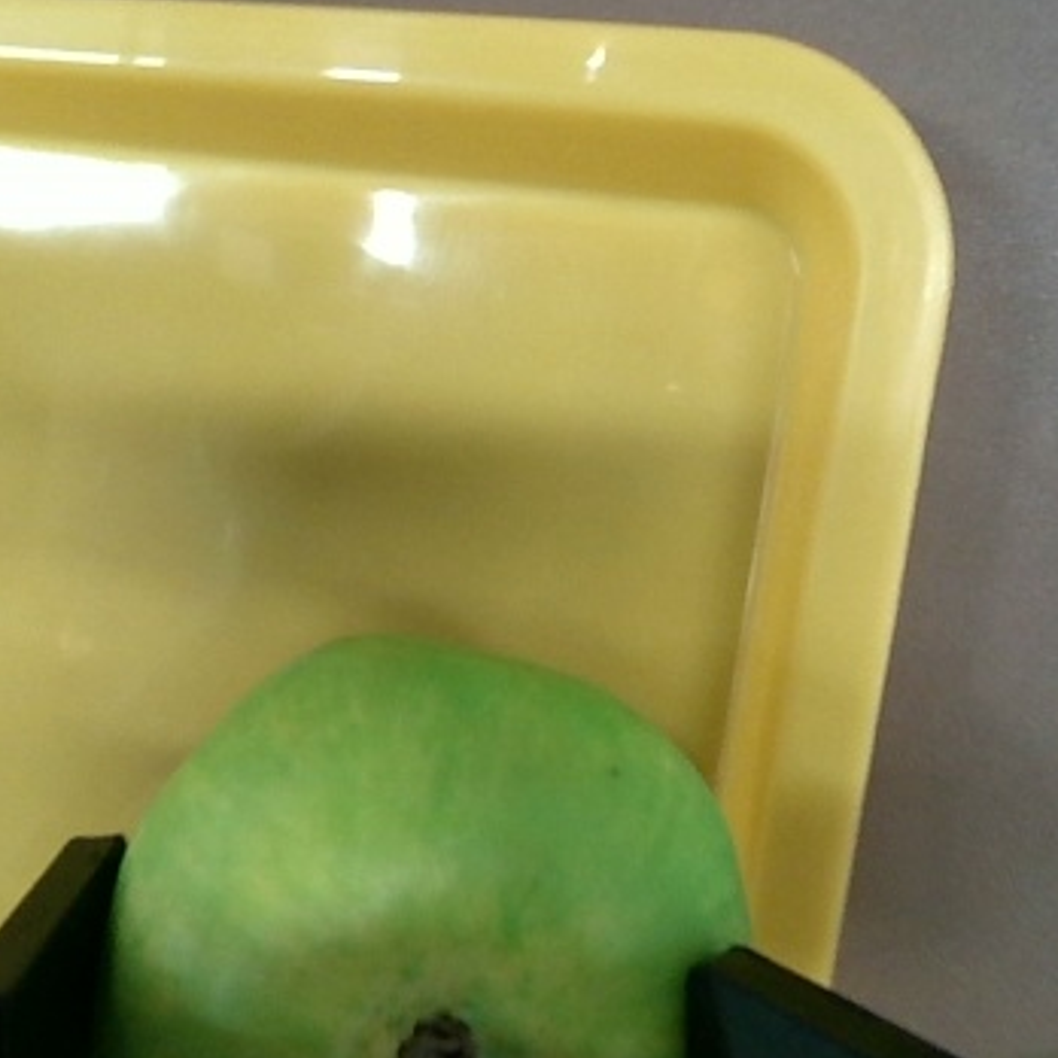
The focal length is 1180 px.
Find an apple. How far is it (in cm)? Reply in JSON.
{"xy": [424, 901], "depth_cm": 12.1}
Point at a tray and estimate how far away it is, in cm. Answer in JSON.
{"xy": [174, 342], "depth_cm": 24.0}
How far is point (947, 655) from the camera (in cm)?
20.3
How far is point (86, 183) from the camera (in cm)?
24.5
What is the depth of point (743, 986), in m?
0.122
